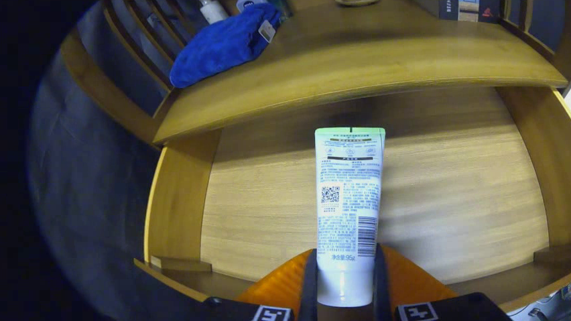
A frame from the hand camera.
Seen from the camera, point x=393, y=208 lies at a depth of 0.213 m.
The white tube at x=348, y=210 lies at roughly 0.113 m from the camera.
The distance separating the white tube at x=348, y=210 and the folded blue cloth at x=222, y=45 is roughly 0.281 m.
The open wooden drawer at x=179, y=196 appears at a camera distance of 0.292 m.
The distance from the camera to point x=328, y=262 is 0.109 m.
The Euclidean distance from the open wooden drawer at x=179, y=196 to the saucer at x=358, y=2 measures 0.458 m.
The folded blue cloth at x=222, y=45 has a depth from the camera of 0.253 m.
